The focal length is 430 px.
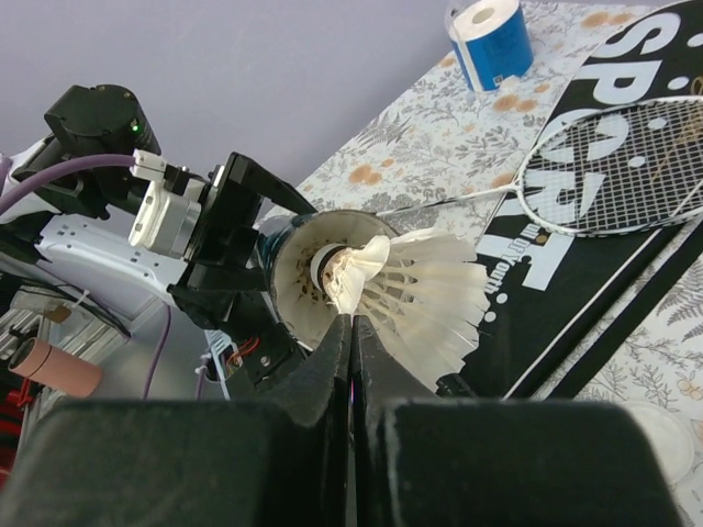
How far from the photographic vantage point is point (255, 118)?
2.650 feet

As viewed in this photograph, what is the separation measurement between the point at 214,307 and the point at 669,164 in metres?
0.555

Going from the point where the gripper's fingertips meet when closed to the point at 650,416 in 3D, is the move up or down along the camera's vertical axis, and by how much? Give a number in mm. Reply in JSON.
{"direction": "down", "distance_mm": 102}

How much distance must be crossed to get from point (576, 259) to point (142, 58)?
0.700 metres

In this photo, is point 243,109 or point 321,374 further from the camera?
point 243,109

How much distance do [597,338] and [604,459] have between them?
43.0cm

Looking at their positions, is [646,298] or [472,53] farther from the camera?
[472,53]

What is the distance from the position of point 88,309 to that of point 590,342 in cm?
84.3

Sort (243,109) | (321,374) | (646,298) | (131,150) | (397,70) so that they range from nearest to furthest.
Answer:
(321,374)
(131,150)
(646,298)
(243,109)
(397,70)

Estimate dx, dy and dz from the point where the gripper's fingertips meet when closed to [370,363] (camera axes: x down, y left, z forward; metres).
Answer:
(0.002, -0.005, -0.053)

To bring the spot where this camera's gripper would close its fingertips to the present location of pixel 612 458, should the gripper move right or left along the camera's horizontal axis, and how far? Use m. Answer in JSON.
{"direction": "right", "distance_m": 0.020}

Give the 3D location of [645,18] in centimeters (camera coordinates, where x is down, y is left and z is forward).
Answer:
(-34.6, -40.1, 58.9)

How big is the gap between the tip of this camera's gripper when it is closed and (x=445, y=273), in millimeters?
60

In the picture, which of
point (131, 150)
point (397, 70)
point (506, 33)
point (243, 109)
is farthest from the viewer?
point (397, 70)

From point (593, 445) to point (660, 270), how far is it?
468 millimetres

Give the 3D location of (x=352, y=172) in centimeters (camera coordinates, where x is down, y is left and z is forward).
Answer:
(-17.4, 0.7, 78.8)

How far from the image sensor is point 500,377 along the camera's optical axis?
41.8 centimetres

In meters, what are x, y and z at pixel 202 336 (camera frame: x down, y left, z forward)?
(0.116, 0.260, 0.728)

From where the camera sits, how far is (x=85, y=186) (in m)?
0.372

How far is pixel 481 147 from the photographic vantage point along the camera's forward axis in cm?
64.5

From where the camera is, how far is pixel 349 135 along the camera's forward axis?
916 mm

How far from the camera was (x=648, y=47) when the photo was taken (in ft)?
1.835

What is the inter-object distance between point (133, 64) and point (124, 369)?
532 mm

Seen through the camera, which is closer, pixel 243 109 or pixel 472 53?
pixel 472 53

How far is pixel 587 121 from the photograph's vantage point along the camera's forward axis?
0.547 meters

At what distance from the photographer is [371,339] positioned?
114 millimetres

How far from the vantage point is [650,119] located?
0.499 metres
